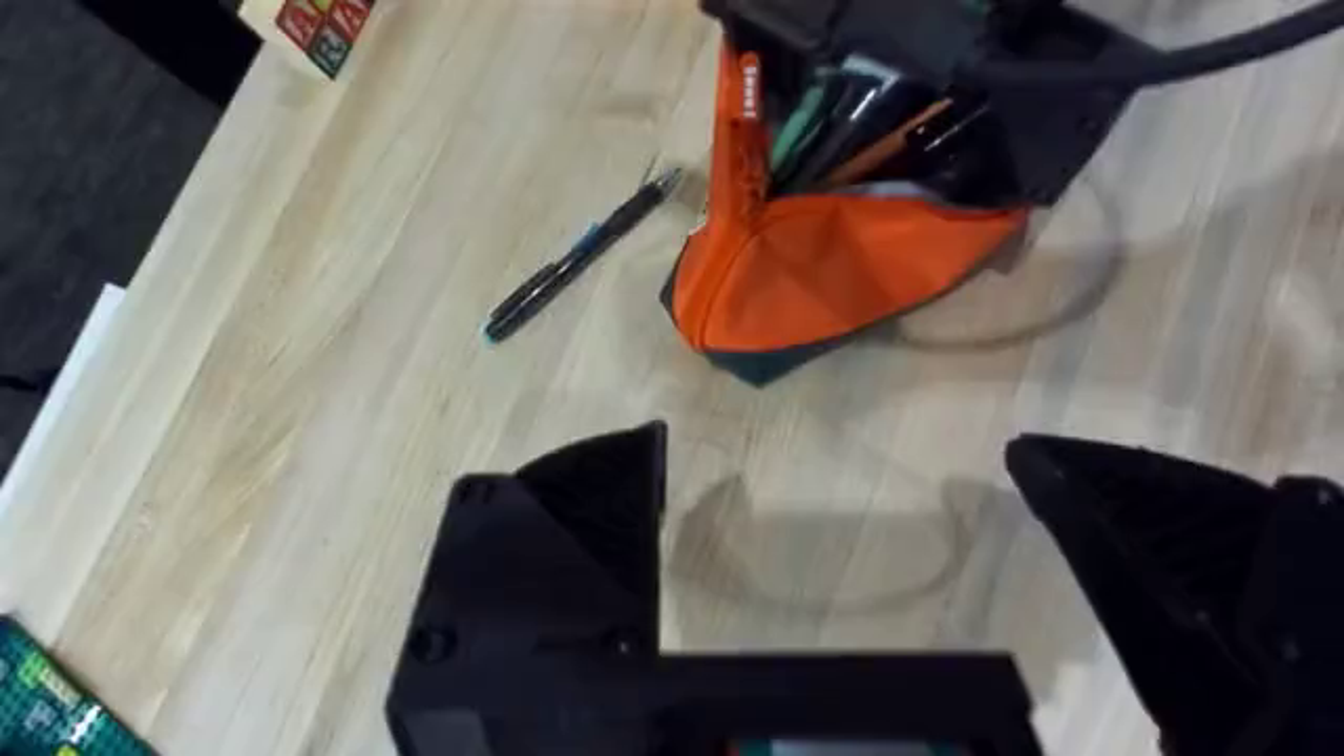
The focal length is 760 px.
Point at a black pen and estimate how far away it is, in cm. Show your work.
Pixel: (538, 290)
Endpoints: (486, 337), (678, 168)
Apparent size = sqrt((678 - 486)**2 + (337 - 168)**2) = 256 px
Real size ~ 14.7 cm
Depth = focal length * real size / apparent size = 760 * 14.7 / 256 = 43.6 cm
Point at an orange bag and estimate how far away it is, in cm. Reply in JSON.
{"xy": [805, 265], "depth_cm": 33.9}
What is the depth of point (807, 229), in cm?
32.9
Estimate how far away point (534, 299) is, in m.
0.434
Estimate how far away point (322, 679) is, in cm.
41.2
